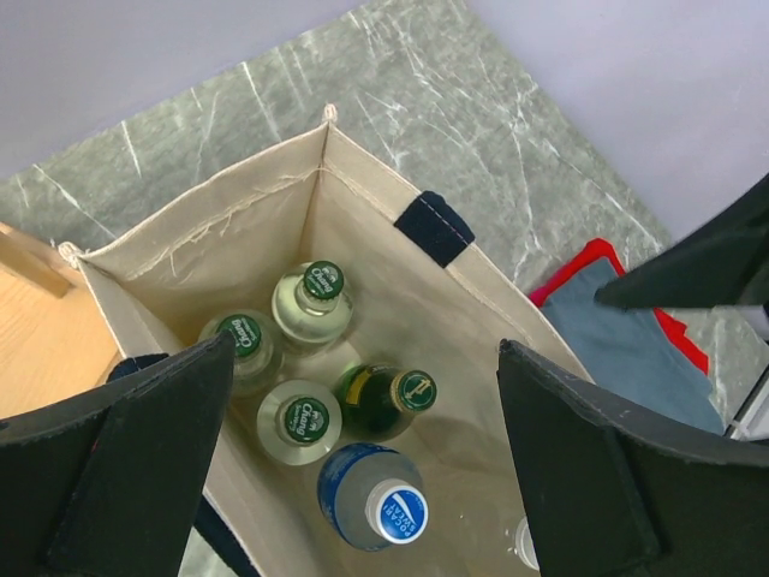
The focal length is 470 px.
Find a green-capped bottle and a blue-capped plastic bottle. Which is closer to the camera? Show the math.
Green-capped bottle: pixel (380, 397), depth ≈ 32.8 cm
Blue-capped plastic bottle: pixel (373, 499), depth ≈ 25.6 cm
Comparison: 25.6 < 32.8
Answer: blue-capped plastic bottle
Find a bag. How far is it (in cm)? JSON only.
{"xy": [314, 197], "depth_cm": 28.0}
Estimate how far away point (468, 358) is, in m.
0.337
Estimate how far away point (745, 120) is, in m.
0.521
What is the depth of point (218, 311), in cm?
32.6
